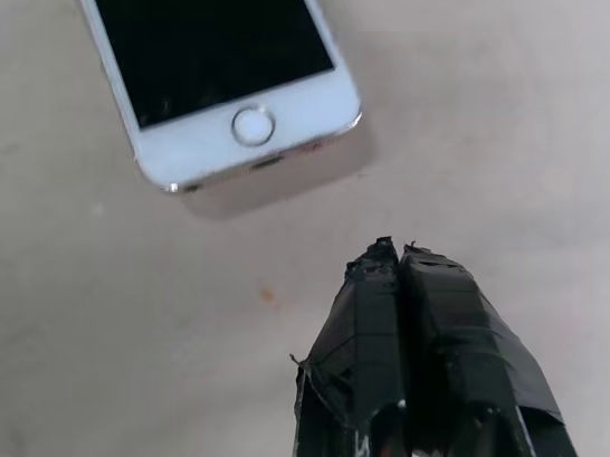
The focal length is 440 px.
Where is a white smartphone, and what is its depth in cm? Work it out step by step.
Location: (212, 65)
Edge pixels: (110, 83), (318, 4)
Size in pixels = sqrt((318 - 110)^2 + (83 - 4)^2) = 222 px
Real size: about 5.8 cm
Depth = focal length * real size / size in pixels = 440 * 5.8 / 222 = 11.5 cm
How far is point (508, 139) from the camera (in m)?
0.14
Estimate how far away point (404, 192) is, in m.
0.13
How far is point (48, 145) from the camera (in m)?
0.11
